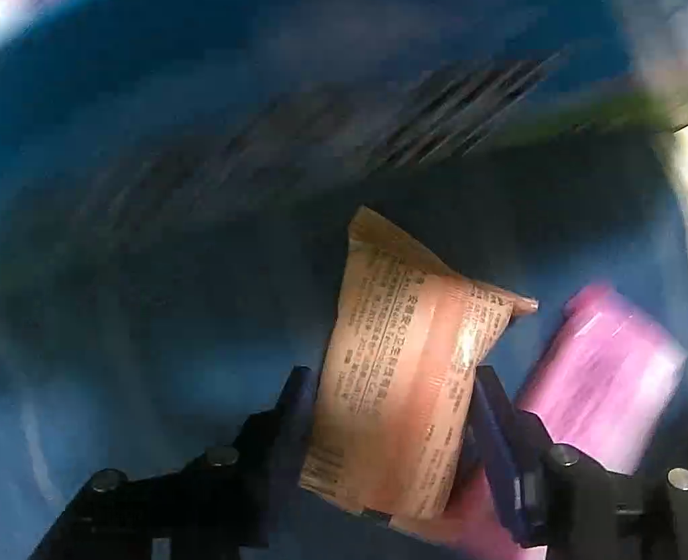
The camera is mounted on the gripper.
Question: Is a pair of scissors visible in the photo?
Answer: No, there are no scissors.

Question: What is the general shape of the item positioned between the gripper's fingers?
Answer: It is roughly rectangular, with pinched corners at one end.

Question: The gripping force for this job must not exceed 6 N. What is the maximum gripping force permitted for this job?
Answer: The maximum permitted gripping force is 6 N.

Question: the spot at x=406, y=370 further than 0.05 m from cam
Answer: yes

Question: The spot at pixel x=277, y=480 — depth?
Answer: 0.073 m or so.

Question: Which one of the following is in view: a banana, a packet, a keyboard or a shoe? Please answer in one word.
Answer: Packet

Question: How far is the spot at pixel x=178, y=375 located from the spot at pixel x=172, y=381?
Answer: Around 0.003 m.

